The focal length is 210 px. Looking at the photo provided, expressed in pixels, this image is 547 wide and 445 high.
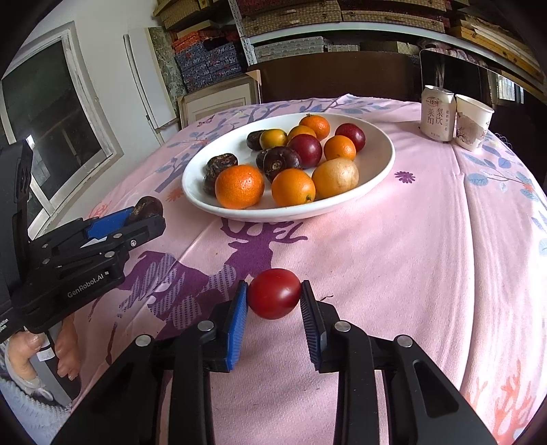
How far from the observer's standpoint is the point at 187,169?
0.240m

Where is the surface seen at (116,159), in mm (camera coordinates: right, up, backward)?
(-992, 465, -978)

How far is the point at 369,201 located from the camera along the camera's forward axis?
0.188 meters

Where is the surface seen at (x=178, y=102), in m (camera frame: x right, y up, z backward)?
(-0.688, 0.932, -1.172)

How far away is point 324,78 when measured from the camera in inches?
32.96

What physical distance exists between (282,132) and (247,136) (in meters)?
0.072

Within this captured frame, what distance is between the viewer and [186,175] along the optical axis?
0.232 meters

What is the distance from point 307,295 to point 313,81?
1.137 meters

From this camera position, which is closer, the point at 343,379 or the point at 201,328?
the point at 343,379

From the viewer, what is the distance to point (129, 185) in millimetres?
359

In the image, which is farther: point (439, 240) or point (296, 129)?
point (296, 129)

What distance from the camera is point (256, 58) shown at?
90.4 centimetres

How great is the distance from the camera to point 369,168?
202 mm

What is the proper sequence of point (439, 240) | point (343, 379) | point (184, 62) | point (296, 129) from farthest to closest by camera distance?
point (184, 62)
point (296, 129)
point (439, 240)
point (343, 379)

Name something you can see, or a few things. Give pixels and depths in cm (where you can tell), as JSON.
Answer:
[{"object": "red cherry tomato", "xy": [274, 293], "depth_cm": 10.9}, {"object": "white plate", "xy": [383, 164]}]

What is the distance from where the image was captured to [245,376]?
0.110m

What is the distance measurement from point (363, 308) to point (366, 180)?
12.2cm

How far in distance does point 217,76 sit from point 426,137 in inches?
54.27
